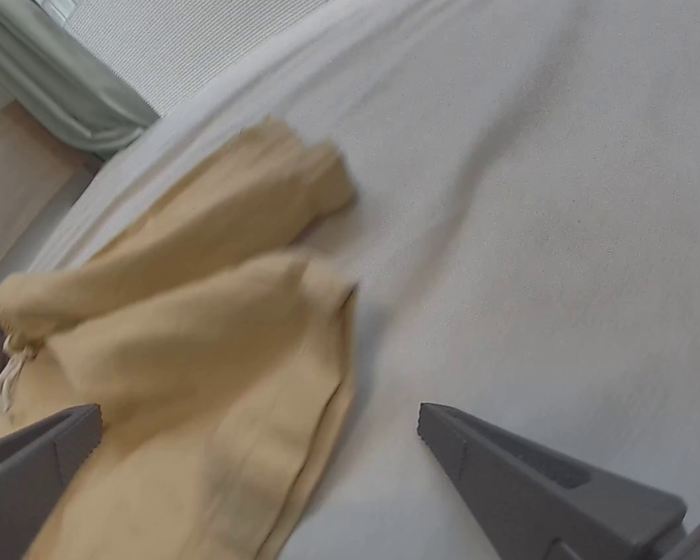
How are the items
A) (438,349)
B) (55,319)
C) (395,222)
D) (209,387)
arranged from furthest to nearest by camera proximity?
(55,319) > (395,222) > (209,387) > (438,349)

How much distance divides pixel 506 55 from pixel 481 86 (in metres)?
0.04

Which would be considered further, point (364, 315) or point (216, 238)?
point (216, 238)

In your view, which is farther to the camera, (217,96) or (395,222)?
(217,96)

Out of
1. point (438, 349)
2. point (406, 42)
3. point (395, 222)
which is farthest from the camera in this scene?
point (406, 42)

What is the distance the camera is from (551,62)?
16.7cm

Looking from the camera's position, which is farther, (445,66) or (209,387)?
(445,66)

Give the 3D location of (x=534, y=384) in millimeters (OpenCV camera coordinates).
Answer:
(54, 30, 97)

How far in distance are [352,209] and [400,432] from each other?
0.371 feet

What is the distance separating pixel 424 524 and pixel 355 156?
0.19 meters

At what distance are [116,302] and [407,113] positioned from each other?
221 millimetres

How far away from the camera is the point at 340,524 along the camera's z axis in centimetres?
9.7

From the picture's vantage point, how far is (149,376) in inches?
5.38

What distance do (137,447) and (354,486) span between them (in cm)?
11.8

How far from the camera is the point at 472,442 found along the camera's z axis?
3.03 inches

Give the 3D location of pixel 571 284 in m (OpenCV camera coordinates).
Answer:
(0.072, 0.003, 0.106)

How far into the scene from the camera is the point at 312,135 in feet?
0.86

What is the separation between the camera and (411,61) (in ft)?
0.84

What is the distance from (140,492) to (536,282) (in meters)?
0.19

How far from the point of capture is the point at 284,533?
100 millimetres

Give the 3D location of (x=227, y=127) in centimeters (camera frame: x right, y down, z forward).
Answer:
(-16.1, -20.8, 41.6)

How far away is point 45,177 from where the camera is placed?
85.6 cm

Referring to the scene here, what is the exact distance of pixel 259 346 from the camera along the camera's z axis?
0.431ft
